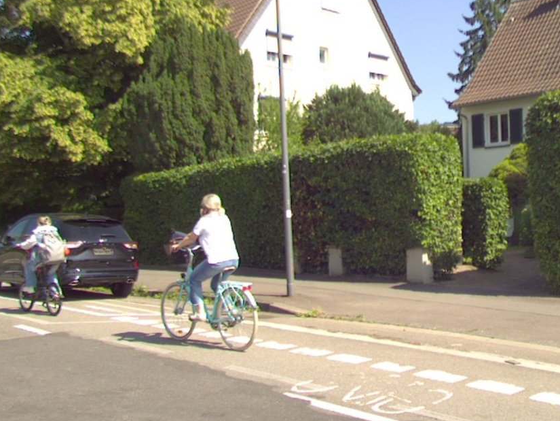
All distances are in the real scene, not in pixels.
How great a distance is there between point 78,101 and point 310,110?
8.80 metres

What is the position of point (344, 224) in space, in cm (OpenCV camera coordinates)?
(146, 30, 1506)

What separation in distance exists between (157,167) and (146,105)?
68.2 inches

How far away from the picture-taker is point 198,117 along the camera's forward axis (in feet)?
66.3

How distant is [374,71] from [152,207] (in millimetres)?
16712

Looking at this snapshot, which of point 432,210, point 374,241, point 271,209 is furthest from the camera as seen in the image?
point 271,209

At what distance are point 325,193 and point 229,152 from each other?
7.01m

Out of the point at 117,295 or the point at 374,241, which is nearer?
the point at 374,241

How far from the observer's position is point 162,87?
1996 cm

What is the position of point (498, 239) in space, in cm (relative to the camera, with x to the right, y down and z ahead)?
(482, 63, 1444)

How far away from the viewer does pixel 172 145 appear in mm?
20149

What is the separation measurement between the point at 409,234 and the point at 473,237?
2.68m

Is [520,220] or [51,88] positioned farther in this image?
[51,88]

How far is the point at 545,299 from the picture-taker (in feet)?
32.1

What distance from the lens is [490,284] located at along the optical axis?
37.9ft

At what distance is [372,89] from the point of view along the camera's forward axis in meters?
27.9

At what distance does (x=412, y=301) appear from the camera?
417 inches

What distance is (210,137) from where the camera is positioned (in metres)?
20.3

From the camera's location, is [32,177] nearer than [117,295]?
No

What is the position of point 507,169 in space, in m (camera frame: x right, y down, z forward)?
(7.59, -1.33, 21.81)

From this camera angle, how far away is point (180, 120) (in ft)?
65.6

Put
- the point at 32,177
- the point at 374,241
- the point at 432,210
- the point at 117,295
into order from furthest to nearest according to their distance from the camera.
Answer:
the point at 32,177, the point at 117,295, the point at 374,241, the point at 432,210

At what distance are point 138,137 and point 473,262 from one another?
1094 cm
